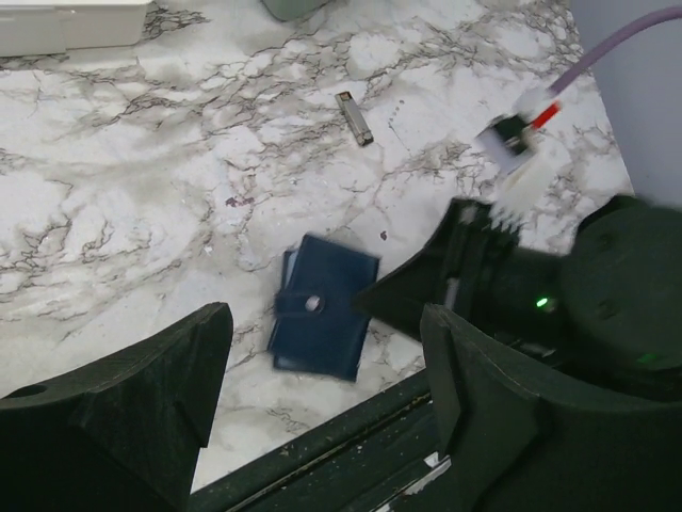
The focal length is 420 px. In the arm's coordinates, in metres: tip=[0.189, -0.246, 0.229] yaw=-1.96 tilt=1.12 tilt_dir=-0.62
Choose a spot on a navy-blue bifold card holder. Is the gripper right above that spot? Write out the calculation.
Navy-blue bifold card holder: pixel (318, 333)
Where the gripper would land: (222, 331)
Error right in the picture ≈ 0.070 m
Error up in the picture ≈ -0.002 m
Picture right, in the arm's axes = (cos(yaw), sin(yaw)) = (cos(-1.96), sin(-1.96)) = (-0.379, -0.925)
Picture up, in the arm's axes = (-sin(yaw), cos(yaw)) = (0.925, -0.379)
Move = error right * picture right + error up * picture up = 0.070 * (-0.379, -0.925) + (-0.002) * (0.925, -0.379) = (-0.028, -0.064) m
New position = tip + move = (0.189, -0.246) + (-0.028, -0.064) = (0.161, -0.310) m
Distance to move = sqrt((-0.028)^2 + (-0.064)^2) = 0.070 m
Lined up (within 0.02 m)? 0.070 >= 0.02, so no
